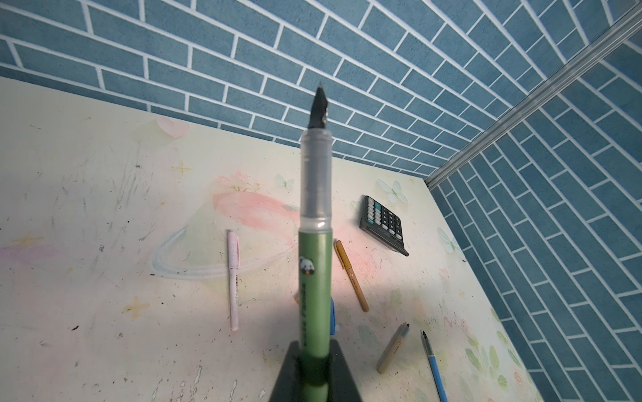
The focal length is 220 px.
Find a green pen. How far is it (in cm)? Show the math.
Position in the image: (315, 229)
Endpoints: (298, 244), (332, 244)
Size in pixels = 332 - 298 = 34 px
Real size ~ 1.1 cm
Depth = focal length * real size / size in pixels = 220 * 1.1 / 34 = 7.1 cm
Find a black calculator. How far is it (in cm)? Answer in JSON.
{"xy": [380, 222], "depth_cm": 54.1}
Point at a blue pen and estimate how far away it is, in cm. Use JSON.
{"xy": [426, 342], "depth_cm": 45.3}
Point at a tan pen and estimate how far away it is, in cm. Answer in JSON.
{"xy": [339, 249], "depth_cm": 45.9}
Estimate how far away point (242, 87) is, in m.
0.43
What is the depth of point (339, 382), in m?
0.07
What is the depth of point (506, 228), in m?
0.68
